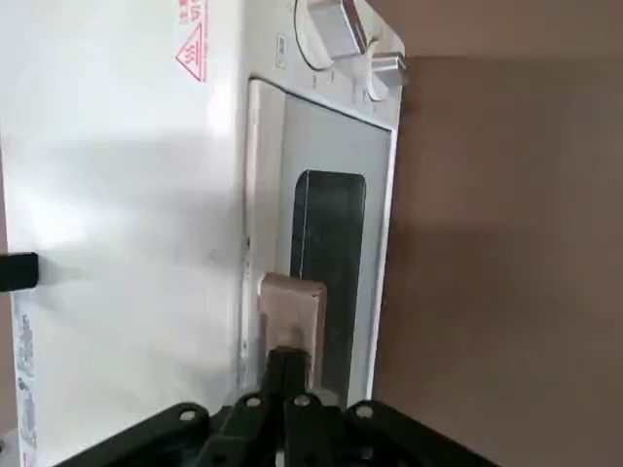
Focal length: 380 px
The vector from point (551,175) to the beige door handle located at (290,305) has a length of 0.212 meters.
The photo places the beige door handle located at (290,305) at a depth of 0.148 meters.
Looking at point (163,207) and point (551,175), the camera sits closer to point (163,207).
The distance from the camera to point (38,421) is 0.239 meters.
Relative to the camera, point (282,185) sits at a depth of 0.167 meters.
